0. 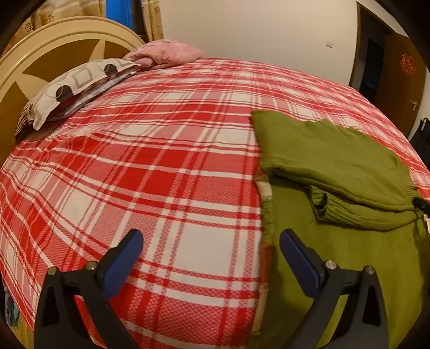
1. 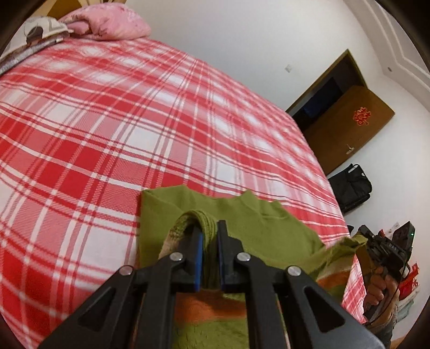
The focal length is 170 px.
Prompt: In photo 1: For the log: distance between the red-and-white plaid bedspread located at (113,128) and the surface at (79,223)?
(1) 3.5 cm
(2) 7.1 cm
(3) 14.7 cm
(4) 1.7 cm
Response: (3)

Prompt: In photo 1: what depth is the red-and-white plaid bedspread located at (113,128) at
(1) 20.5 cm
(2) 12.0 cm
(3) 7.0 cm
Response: (1)

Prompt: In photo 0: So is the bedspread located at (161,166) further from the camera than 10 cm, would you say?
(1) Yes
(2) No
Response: (1)

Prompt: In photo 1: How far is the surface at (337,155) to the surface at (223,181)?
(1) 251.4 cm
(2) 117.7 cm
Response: (1)

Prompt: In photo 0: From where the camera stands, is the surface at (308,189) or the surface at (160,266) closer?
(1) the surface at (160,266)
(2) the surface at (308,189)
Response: (1)

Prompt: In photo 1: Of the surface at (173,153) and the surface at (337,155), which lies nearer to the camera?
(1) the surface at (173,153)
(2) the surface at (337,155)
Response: (1)

